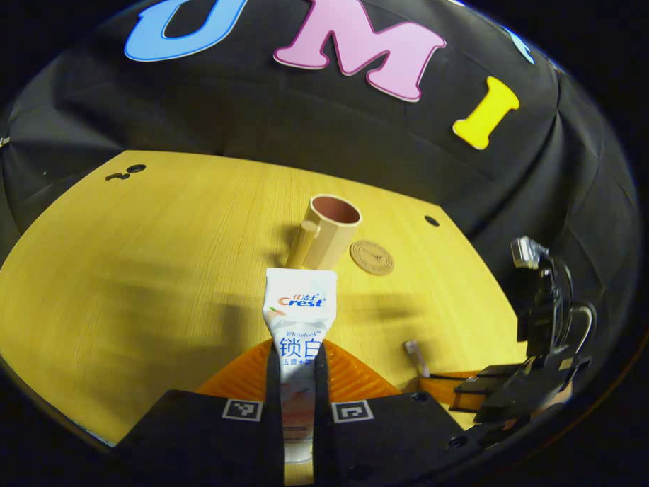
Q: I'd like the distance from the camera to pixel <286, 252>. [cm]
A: I'd say 34.4 cm.
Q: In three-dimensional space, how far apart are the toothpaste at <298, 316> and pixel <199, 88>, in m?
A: Approximately 0.568 m.
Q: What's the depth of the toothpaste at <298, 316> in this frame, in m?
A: I'd say 0.120 m.
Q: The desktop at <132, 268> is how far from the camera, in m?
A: Looks like 0.219 m.
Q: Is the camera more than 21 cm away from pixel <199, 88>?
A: Yes
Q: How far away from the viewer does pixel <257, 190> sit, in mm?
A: Its depth is about 457 mm.
